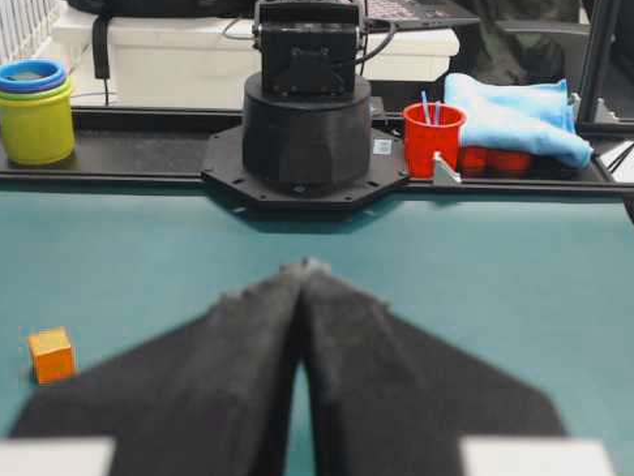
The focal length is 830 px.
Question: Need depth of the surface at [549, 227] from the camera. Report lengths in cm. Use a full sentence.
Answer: The distance from the camera to the surface at [549, 227] is 75.5 centimetres.

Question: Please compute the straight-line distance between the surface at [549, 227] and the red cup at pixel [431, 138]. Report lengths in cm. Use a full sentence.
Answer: Between the surface at [549, 227] and the red cup at pixel [431, 138], the distance is 14.2 centimetres.

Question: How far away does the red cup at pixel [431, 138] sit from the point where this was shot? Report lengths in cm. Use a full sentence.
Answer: From the viewpoint of this photo, the red cup at pixel [431, 138] is 80.7 centimetres away.

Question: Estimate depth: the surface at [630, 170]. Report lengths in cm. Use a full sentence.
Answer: The image puts the surface at [630, 170] at a depth of 92.0 centimetres.

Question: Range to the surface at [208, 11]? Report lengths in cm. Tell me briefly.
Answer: The depth of the surface at [208, 11] is 128.0 centimetres.

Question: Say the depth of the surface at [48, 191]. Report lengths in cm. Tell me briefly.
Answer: The depth of the surface at [48, 191] is 77.1 centimetres.

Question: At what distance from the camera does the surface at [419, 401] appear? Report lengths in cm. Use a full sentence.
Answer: From the viewpoint of this photo, the surface at [419, 401] is 7.0 centimetres away.

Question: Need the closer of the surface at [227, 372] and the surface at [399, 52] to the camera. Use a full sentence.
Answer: Comparing the surface at [227, 372] with the surface at [399, 52], the nearer to the camera is the surface at [227, 372].

